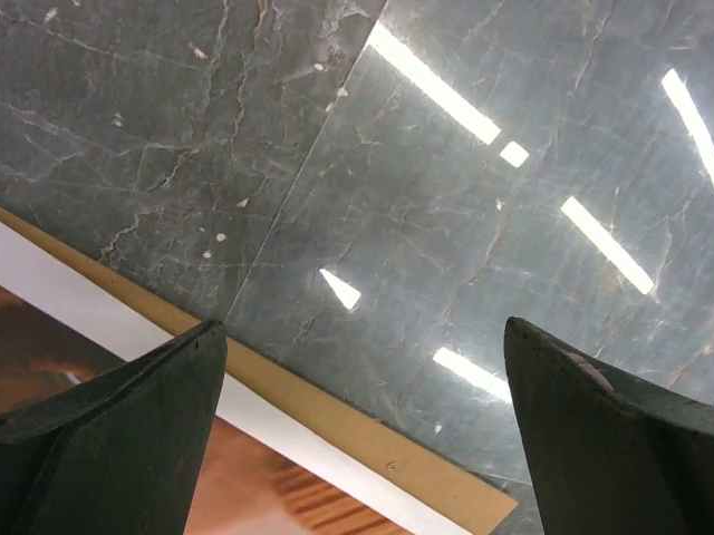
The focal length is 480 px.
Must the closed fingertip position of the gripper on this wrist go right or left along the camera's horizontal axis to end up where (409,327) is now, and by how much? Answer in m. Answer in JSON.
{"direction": "right", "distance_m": 0.020}

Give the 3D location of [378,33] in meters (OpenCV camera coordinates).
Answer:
(0.007, -0.073, 0.150)

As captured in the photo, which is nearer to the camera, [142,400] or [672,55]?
[142,400]

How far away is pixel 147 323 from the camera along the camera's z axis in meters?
0.160

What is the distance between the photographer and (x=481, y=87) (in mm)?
166

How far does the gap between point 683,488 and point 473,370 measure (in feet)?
0.496

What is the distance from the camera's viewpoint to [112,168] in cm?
14.3

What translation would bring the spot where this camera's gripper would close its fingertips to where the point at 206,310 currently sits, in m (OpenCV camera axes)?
(-0.054, -0.004, 0.019)

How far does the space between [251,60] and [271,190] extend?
1.55 inches

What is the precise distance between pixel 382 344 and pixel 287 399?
1.69 inches

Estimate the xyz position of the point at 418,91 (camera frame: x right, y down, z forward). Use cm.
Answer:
(2.1, -5.8, 16.0)

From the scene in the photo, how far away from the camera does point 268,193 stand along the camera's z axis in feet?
0.521

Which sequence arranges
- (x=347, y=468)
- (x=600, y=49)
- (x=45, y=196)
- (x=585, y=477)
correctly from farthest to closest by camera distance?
(x=347, y=468)
(x=600, y=49)
(x=45, y=196)
(x=585, y=477)

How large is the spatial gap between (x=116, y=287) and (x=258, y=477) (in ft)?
0.318

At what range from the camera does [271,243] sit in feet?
0.543

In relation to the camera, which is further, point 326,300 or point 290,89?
point 326,300

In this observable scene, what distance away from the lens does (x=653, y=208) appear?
0.209 metres

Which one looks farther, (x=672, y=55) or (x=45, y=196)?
(x=672, y=55)

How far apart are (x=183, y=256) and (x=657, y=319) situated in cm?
22.3

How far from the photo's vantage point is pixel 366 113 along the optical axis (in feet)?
0.518

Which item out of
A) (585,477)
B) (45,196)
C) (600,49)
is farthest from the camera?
(600,49)

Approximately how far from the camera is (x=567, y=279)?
209mm

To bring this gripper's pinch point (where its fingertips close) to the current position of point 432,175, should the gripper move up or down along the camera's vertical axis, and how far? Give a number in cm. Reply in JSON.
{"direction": "up", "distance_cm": 5.2}

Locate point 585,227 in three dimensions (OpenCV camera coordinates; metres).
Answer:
(0.097, -0.017, 0.202)

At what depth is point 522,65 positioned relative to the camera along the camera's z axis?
6.57 inches

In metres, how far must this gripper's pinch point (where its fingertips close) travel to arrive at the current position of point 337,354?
0.045
